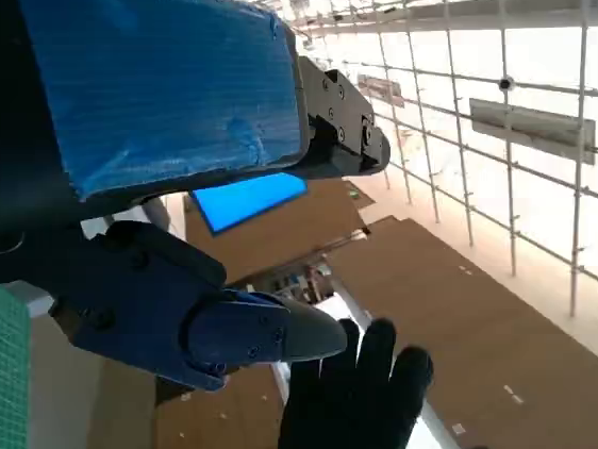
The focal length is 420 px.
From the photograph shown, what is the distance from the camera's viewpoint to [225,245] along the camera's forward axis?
3796mm

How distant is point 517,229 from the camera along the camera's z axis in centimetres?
347.8

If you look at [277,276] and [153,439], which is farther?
[277,276]

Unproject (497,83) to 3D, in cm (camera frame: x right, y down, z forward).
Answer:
(149.5, -106.2, 312.2)

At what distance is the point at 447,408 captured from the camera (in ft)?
6.997

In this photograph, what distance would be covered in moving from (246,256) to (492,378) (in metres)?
2.254

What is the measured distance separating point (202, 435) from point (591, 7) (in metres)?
3.229

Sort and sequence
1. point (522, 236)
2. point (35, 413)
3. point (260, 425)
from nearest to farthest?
point (35, 413) → point (260, 425) → point (522, 236)

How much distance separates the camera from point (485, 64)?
320.1 centimetres

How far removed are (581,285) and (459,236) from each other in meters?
1.150

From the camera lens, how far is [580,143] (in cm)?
267.3

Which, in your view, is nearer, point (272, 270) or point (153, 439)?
point (153, 439)

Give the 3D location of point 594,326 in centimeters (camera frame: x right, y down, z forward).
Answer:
(190.4, 65.5, 261.6)

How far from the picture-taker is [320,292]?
3.608 m

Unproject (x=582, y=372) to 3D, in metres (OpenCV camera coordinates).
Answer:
(1.478, 0.773, 2.109)

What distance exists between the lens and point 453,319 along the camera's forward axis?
2650mm

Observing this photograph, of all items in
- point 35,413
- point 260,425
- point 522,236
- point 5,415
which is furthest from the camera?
point 522,236

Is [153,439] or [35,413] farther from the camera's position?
[153,439]

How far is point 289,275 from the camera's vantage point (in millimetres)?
3868

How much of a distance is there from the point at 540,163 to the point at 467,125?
774mm

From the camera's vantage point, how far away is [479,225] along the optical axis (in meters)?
3.827

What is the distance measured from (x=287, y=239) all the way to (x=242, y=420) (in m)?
1.802

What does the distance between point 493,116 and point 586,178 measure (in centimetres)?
87.5
